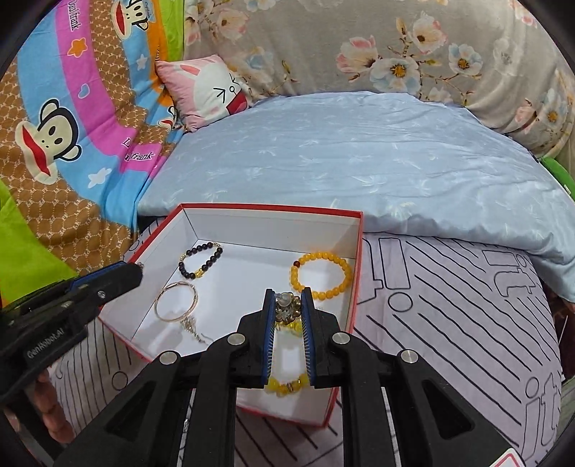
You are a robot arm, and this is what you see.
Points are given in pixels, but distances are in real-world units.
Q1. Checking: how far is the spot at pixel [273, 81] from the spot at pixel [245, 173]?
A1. 75.1 cm.

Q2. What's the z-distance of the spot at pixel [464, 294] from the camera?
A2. 18.2 cm.

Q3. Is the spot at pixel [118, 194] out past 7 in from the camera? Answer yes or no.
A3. Yes.

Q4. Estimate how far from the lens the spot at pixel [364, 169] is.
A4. 32.4 cm.

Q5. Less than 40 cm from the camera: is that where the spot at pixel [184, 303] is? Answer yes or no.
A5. Yes.

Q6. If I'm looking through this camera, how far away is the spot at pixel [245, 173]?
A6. 35.9 cm.

